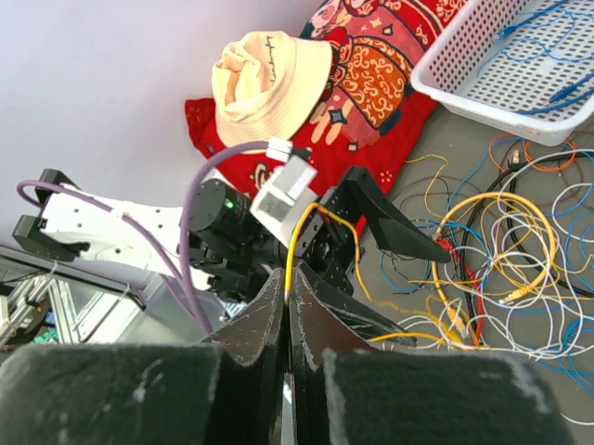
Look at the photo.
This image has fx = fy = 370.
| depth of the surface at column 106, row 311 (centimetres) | 97 |
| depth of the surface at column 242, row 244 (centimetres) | 36 |
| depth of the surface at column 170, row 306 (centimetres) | 85 |
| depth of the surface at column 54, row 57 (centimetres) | 59 |
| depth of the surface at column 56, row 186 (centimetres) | 44 |
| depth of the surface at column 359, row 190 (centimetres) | 34 |
